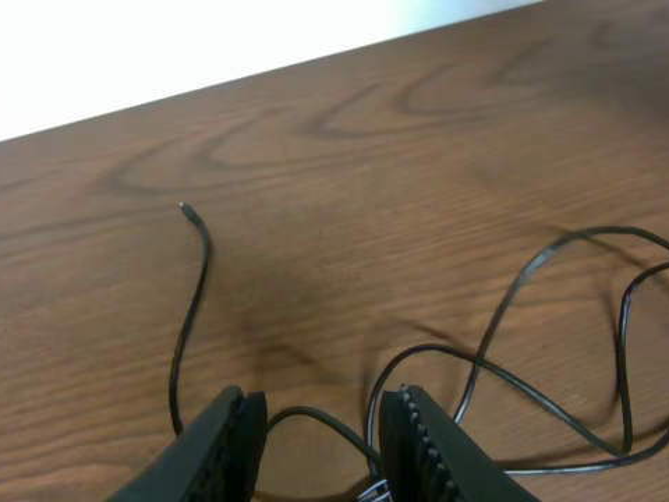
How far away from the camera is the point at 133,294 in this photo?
0.357 meters

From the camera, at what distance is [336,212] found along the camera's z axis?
0.395m

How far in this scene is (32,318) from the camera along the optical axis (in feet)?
1.143

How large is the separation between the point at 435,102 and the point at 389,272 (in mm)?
206

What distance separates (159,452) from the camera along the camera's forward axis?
0.294 m

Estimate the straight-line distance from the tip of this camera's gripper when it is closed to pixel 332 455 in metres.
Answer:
0.219

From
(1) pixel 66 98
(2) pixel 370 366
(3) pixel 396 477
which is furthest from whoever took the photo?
(1) pixel 66 98

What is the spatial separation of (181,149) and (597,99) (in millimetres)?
419

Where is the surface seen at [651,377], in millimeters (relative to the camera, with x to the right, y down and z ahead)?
(217, 86, 312)

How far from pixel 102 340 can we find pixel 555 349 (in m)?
0.333

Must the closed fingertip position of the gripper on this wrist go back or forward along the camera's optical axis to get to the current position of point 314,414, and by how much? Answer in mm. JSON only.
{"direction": "forward", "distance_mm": 209}

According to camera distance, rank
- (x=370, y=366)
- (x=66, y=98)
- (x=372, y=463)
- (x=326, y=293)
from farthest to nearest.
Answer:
(x=66, y=98) → (x=326, y=293) → (x=370, y=366) → (x=372, y=463)

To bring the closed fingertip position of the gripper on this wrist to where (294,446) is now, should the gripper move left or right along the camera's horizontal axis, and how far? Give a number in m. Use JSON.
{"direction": "left", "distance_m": 0.023}

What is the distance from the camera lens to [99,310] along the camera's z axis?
0.351 m

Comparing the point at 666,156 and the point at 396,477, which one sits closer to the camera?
the point at 396,477

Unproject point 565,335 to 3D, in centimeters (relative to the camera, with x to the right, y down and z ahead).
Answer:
(16.7, 6.1, 33.0)

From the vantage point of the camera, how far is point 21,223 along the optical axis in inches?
15.69

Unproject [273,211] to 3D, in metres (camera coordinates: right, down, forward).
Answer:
(-0.054, -0.035, 0.398)

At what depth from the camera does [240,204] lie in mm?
403

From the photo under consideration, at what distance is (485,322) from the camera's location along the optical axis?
33.7cm

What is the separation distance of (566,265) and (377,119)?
8.73 inches

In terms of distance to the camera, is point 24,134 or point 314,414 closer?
point 314,414

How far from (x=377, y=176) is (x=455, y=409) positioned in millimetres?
210

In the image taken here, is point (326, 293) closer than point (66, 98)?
Yes

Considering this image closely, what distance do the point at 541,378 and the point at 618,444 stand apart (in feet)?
0.188

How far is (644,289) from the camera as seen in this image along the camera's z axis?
347 millimetres

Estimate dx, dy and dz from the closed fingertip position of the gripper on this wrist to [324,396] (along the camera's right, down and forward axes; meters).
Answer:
(-0.004, 0.066, 0.216)
